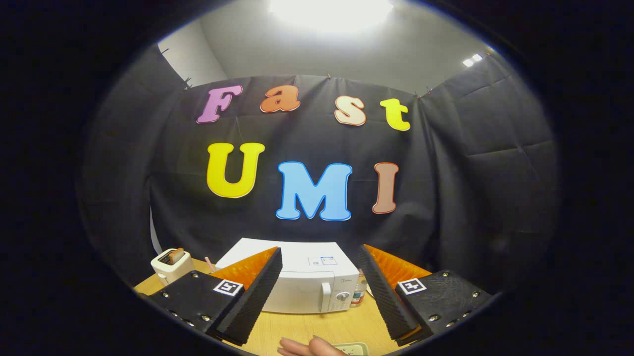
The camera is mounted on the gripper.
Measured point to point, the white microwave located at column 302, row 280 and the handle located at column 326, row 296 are 0.104 m apart.
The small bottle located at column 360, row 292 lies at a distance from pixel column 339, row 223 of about 0.371 m.
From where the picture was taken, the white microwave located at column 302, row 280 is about 0.348 m away.
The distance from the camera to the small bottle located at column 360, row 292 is 0.387 m.
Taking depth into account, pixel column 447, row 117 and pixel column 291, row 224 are 1.094 m apart.
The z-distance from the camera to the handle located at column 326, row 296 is 0.353 m.
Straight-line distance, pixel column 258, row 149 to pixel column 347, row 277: 0.681 m.
